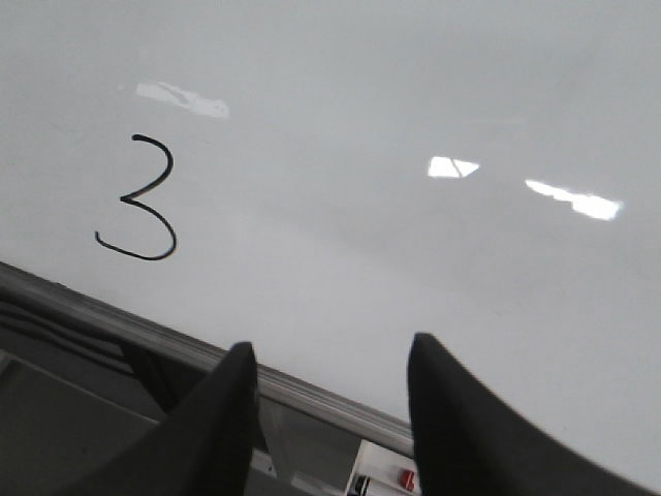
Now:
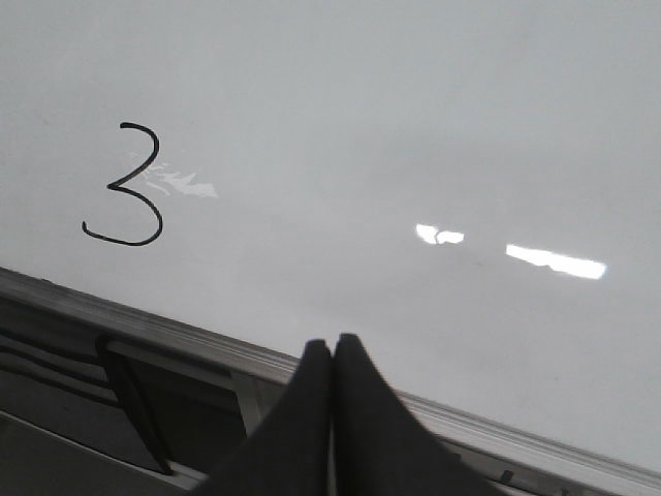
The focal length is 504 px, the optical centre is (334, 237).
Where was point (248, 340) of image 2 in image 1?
[261, 361]
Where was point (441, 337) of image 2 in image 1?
hidden
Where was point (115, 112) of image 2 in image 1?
[126, 121]
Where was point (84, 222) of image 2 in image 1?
[97, 232]
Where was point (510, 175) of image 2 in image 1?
[538, 231]
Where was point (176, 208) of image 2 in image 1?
[189, 227]
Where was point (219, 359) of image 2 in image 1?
hidden
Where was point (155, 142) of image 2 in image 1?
[169, 158]
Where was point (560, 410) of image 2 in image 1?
hidden
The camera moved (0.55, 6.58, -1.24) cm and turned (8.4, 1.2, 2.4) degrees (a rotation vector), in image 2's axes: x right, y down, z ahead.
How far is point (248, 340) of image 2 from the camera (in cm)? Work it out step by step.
Match in image 1: (261, 361)
Lens distortion: small
Without the rotation = (261, 361) rotated by (-8.4, -1.2, -2.4) degrees = (253, 447)
Shift in y = 447 − 340 = 107 px
Pixels from centre = 447 − 237 = 210 px
Depth = (focal length × move down − pixels from centre × move ahead) / shift = (504 × 6.58 − 210 × (-1.24)) / 107 = (3316.32 − (-260.4)) / 107 = 3576.72 / 107 = 33.4 cm
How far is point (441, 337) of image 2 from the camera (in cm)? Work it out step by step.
Match in image 1: hidden, so can't triangulate
Depth ≈ 29.7 cm
